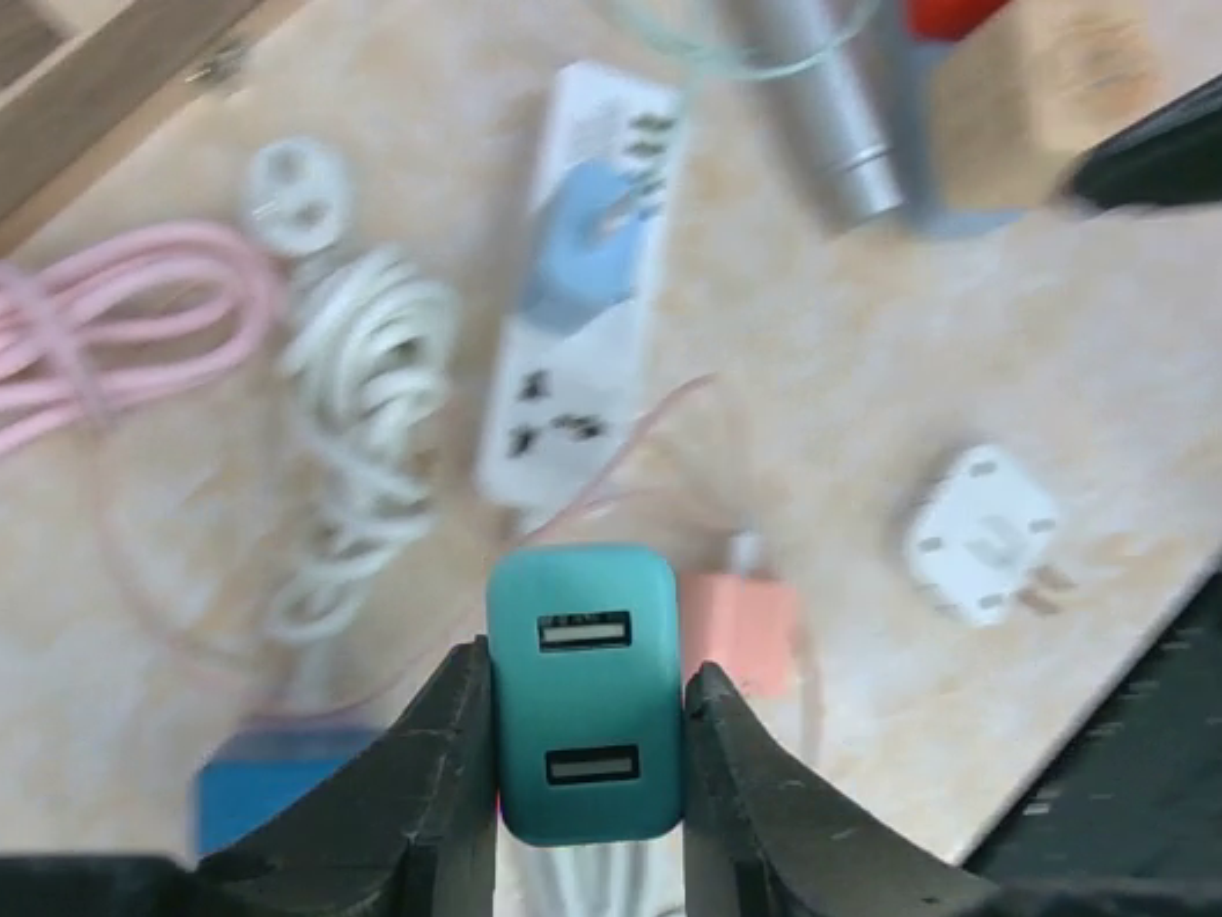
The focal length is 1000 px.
[request] If a divider is placed between the smooth blue plug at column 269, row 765 and the beige cube socket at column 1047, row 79, on which side of it in the image does the beige cube socket end up, right or left?
a) right
b) left
[reply] a) right
[request] Suppose the smooth blue plug and the white power strip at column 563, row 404 trade spots. Would the smooth blue plug then be the one farther left in the image?
a) no
b) yes
[reply] a) no
[request] Scanning the image from right to left, is the white power strip passed before the beige cube socket?
a) no
b) yes
[reply] a) no
